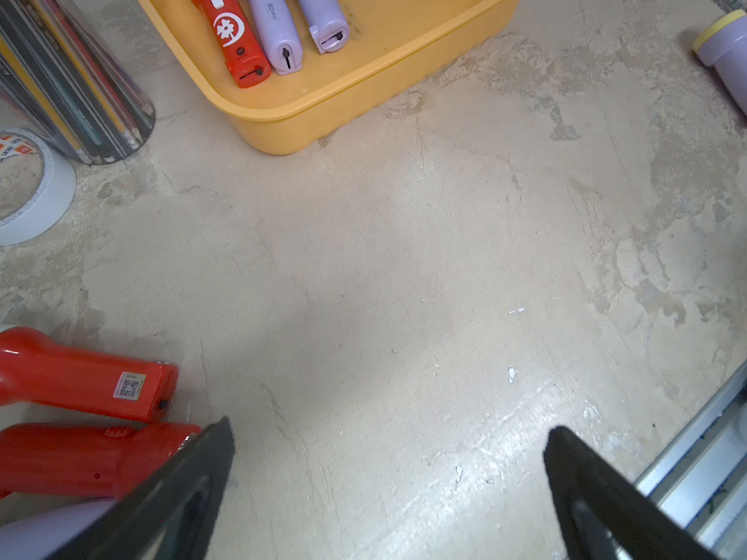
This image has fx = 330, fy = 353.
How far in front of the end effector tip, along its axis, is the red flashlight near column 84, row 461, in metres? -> 0.063 m
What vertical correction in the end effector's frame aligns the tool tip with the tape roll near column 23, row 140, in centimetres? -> 4.8 cm up
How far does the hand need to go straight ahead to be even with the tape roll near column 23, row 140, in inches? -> 9.1 in
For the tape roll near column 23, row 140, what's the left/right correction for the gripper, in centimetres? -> 31.8 cm left
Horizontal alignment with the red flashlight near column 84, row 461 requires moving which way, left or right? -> left
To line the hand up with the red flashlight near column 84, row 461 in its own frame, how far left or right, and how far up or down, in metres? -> 0.189 m left, 0.105 m down
